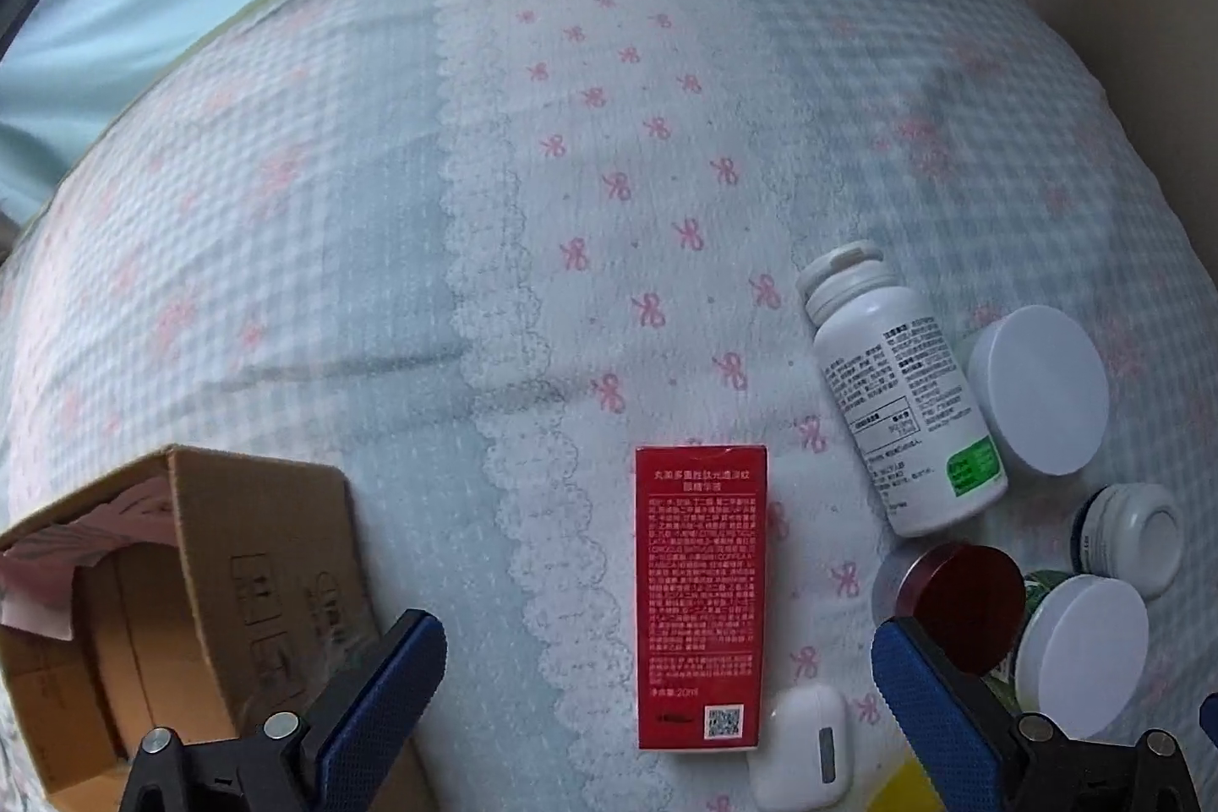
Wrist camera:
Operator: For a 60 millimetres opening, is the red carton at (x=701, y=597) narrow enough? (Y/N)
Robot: Y
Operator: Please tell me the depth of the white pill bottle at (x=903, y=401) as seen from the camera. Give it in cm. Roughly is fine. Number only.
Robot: 16
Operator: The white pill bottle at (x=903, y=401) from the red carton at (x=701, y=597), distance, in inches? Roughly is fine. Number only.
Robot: 4
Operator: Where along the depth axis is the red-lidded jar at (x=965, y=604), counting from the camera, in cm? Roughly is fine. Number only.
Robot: 16
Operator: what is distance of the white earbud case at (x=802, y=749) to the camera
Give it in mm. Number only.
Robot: 174
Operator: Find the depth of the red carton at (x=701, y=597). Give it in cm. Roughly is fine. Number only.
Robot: 15
